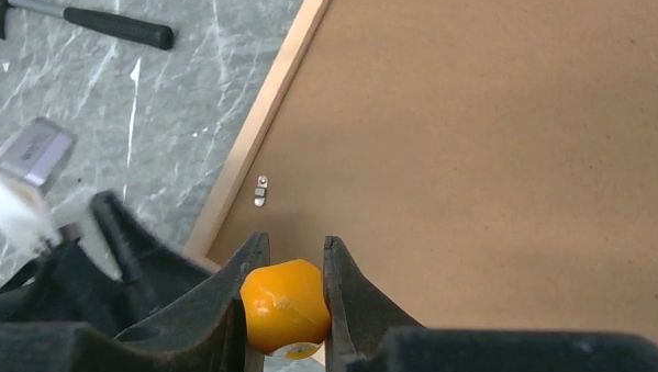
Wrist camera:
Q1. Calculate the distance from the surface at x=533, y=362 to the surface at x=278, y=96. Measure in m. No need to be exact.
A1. 0.34 m

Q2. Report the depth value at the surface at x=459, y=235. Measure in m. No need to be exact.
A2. 0.31 m

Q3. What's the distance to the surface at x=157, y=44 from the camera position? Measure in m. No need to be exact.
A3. 0.40 m

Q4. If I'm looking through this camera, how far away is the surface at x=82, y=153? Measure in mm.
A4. 437 mm

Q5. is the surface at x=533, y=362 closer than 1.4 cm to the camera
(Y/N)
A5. N

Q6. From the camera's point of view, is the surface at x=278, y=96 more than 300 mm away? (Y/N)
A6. Y

